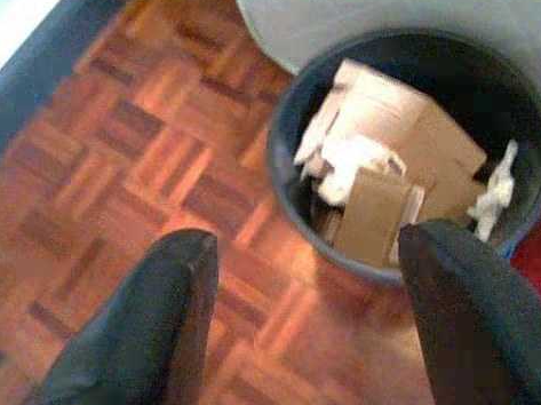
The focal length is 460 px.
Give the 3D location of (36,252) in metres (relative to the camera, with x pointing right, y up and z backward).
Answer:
(-0.436, -0.093, -0.867)

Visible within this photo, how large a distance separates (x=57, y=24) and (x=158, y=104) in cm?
25.7

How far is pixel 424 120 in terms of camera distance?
0.582 m

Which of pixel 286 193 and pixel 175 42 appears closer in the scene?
pixel 286 193

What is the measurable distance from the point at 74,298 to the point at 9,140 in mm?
375

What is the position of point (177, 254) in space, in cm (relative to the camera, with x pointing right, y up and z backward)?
(-1.6, -0.9, -8.2)

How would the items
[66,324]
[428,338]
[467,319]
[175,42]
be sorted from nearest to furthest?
[467,319]
[428,338]
[66,324]
[175,42]

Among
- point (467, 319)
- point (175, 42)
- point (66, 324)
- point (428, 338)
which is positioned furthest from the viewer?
point (175, 42)

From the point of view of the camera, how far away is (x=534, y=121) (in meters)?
0.460

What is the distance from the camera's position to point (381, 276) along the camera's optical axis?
0.465 m

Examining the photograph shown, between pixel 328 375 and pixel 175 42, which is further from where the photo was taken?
pixel 175 42

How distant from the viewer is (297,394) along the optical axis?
672 millimetres

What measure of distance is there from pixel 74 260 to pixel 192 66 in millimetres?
436

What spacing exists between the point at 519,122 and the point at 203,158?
0.542 meters

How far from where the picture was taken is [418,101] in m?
0.578

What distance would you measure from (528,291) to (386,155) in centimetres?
57.4

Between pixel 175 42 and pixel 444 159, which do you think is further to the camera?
pixel 175 42

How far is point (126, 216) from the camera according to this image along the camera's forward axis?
0.850 meters

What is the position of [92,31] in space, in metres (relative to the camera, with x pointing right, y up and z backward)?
(-0.379, 0.362, -1.002)

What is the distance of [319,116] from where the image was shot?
0.580 metres

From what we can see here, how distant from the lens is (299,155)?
1.919 feet

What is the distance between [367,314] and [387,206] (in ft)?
0.677

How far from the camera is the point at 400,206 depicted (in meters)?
0.560
